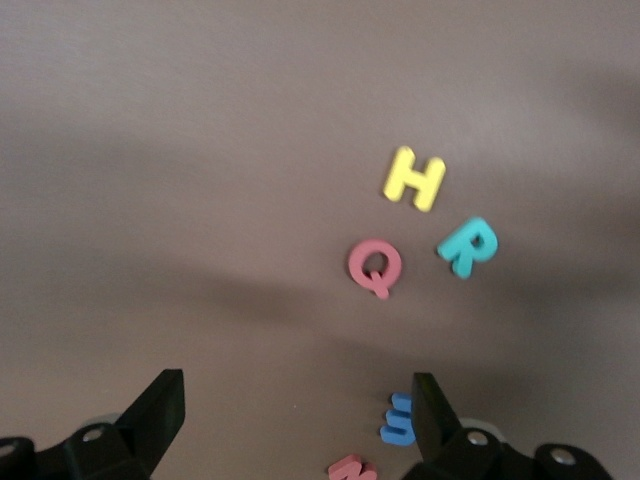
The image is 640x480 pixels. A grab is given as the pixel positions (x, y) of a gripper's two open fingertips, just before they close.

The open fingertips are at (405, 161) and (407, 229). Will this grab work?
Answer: No

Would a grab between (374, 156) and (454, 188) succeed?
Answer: Yes

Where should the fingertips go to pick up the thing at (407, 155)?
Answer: [[373, 164], [450, 192]]

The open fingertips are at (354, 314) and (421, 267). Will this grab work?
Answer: No

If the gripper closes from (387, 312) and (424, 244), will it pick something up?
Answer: No

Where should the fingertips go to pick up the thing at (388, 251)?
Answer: [[338, 285], [409, 241]]

